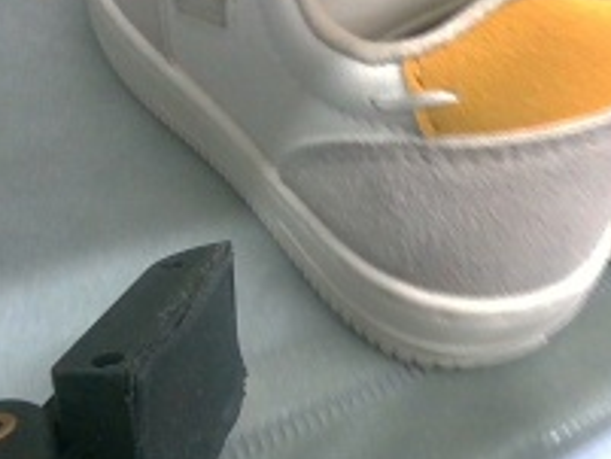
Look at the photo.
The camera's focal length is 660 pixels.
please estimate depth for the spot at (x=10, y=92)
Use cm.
16.1cm
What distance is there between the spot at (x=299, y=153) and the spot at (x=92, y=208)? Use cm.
5.2cm
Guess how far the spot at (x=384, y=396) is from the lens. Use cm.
12.0cm
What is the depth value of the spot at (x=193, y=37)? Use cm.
13.4cm
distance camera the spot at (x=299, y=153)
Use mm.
114mm
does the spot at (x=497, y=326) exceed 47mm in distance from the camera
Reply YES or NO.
YES
